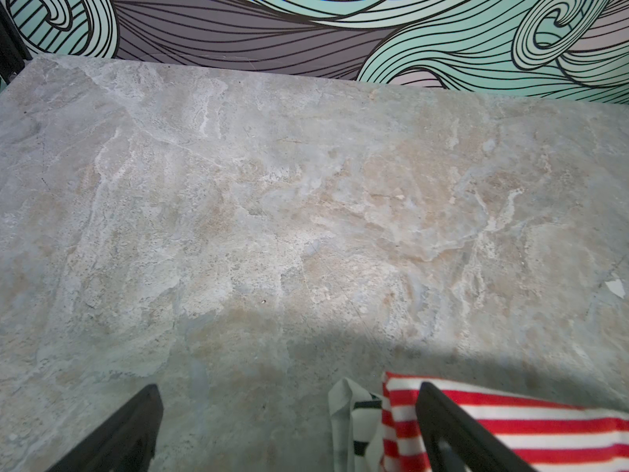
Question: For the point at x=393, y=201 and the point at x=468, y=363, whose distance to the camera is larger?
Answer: point at x=393, y=201

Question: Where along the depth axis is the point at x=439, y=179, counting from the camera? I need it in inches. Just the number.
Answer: 11.0

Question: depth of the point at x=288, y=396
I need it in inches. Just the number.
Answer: 5.7

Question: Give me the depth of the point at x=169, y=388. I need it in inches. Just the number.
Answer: 5.3

